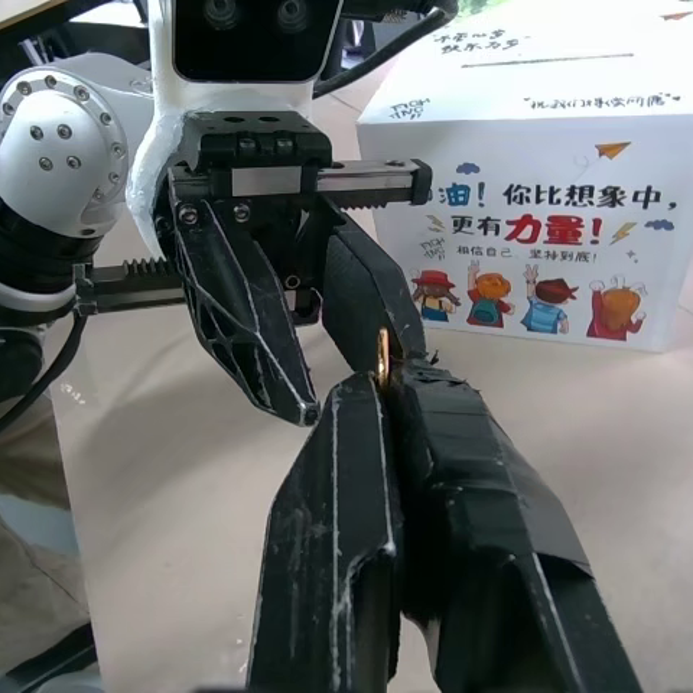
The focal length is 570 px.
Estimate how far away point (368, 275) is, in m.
0.128
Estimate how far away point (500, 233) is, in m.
0.296
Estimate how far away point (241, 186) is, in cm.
15.0
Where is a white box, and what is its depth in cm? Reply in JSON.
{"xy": [571, 147], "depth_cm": 25.5}
